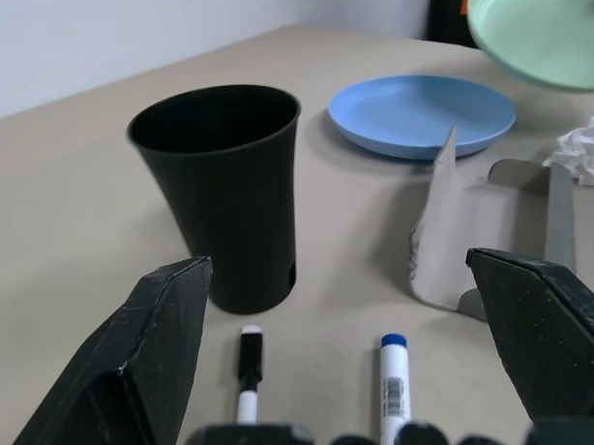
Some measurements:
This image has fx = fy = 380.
Q1. Less than 13 inches from the camera: is that where the surface at (x=392, y=364) is?
A1. Yes.

Q2. Looking at this photo, what's the depth of the surface at (x=494, y=326)? Use inches.
A2. 3.6 inches.

Q3. What's the depth to the surface at (x=572, y=302)? Use inches.
A3. 2.6 inches.

Q4. Depth ordering question: the surface at (x=275, y=420) in front of the surface at (x=361, y=341) relative to the camera?
A4. Yes.

Q5. What is the distance between the camera and the surface at (x=483, y=181)? Use inches.
A5. 12.0 inches.

Q6. Is the surface at (x=551, y=141) out past 20 inches from the camera?
A6. No.

Q7. Distance of the surface at (x=494, y=326) relative to the surface at (x=392, y=364)? Use inches.
A7. 3.7 inches.

